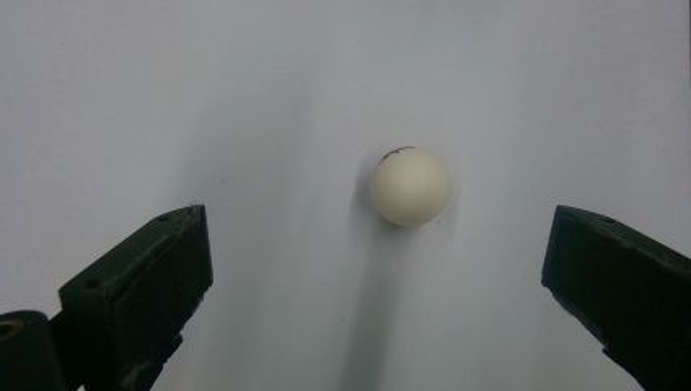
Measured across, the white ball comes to 1.5 in.
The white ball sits 6.4 in from the camera.
